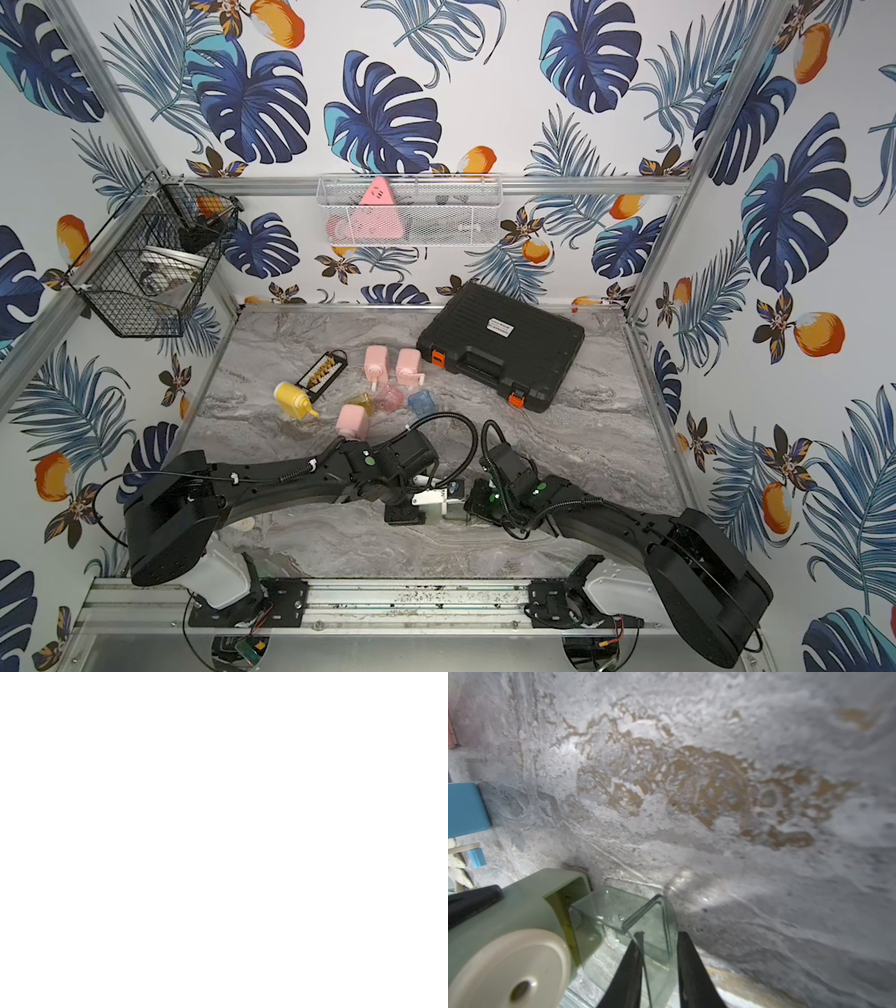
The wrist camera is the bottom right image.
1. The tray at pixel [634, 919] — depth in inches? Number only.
3.7
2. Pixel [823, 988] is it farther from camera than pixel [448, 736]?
no
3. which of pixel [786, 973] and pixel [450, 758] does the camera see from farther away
pixel [450, 758]
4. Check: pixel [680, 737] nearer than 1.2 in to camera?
no
